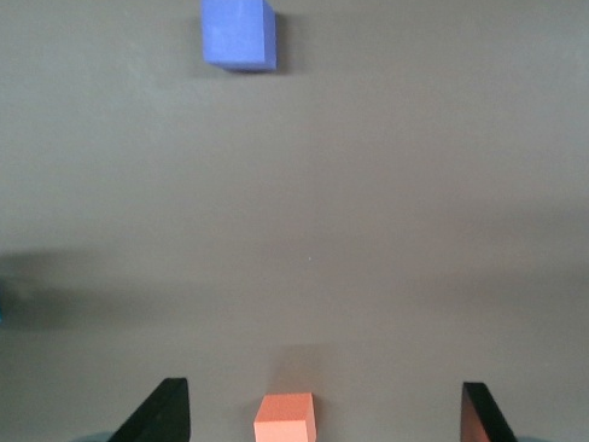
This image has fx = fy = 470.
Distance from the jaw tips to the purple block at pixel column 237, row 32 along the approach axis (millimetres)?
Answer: 307 mm
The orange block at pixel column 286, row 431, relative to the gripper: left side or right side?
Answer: left
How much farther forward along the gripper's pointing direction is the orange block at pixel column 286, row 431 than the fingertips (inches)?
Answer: 13.6 in
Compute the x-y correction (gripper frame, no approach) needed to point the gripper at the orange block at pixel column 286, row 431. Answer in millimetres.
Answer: left: 70 mm, down: 224 mm
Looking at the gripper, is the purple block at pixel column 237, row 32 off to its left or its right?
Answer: left
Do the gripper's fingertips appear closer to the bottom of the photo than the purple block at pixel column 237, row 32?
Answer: yes
